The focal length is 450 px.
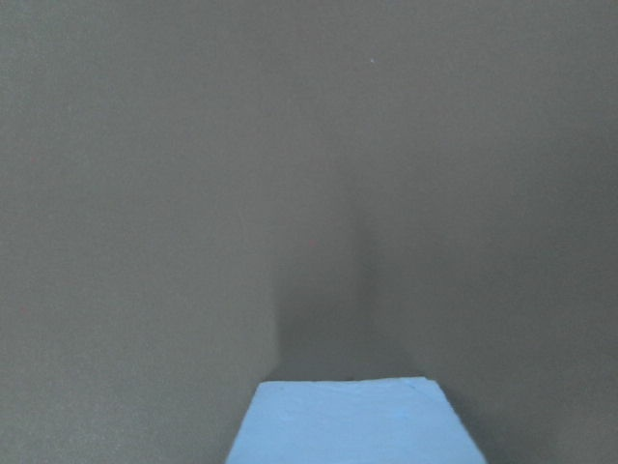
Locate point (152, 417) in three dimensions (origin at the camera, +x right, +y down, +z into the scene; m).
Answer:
(-0.057, 0.066, 0.162)

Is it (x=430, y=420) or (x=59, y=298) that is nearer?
(x=430, y=420)

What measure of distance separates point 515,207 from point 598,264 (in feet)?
0.112

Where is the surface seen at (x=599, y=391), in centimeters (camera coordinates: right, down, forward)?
(10.1, 5.4, 15.4)

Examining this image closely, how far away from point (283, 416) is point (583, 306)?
108mm

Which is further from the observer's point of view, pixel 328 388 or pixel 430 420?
pixel 328 388

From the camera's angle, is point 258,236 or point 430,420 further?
point 258,236

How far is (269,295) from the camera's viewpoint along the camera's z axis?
158 mm

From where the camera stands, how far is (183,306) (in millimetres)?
160

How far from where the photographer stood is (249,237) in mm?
157

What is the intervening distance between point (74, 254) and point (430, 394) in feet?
0.431

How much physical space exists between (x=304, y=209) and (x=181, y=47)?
70 mm

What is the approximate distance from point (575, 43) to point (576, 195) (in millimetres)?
50

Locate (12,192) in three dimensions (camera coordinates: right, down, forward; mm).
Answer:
(-106, -15, 160)

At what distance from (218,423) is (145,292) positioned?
54mm

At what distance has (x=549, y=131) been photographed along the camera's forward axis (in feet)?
0.495

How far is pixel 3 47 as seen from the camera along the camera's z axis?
0.157 meters

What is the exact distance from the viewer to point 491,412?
157 millimetres

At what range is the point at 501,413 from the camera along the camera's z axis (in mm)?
157

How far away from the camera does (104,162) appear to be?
0.518 feet

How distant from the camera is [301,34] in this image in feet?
0.500
